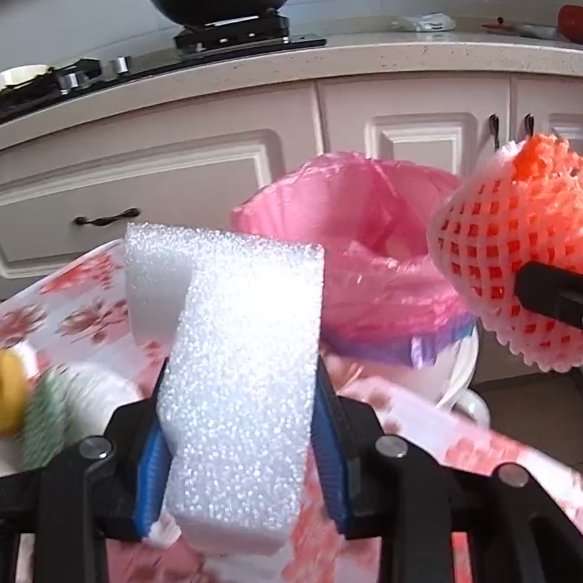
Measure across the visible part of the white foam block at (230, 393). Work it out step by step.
True size ~ 3.6 cm
Endpoints: (161, 385), (312, 404)
Apparent size = sqrt((312 - 161)**2 + (404 - 385)**2) = 152 px
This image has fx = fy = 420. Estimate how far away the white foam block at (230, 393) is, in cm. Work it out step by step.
Depth = focal length * true size / apparent size = 420 * 3.6 / 152 = 9.9 cm
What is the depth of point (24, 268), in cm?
77.9
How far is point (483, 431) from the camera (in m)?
0.226
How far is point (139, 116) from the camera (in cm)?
57.5
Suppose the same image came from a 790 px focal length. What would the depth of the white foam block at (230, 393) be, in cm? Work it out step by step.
Depth = focal length * true size / apparent size = 790 * 3.6 / 152 = 18.7 cm
